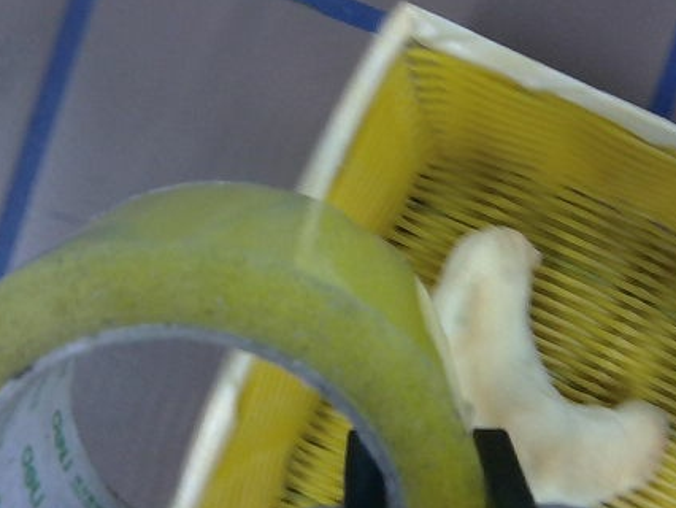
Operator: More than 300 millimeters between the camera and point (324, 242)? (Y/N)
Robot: N
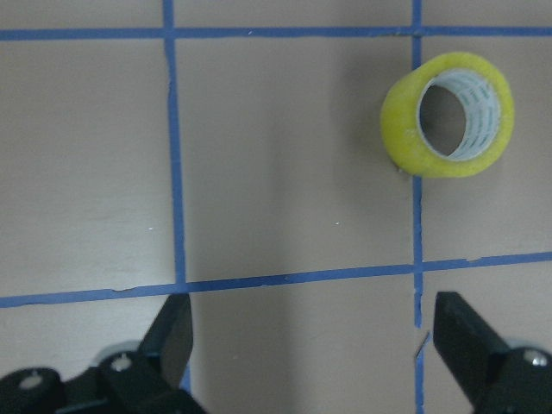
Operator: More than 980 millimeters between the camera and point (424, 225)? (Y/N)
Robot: N
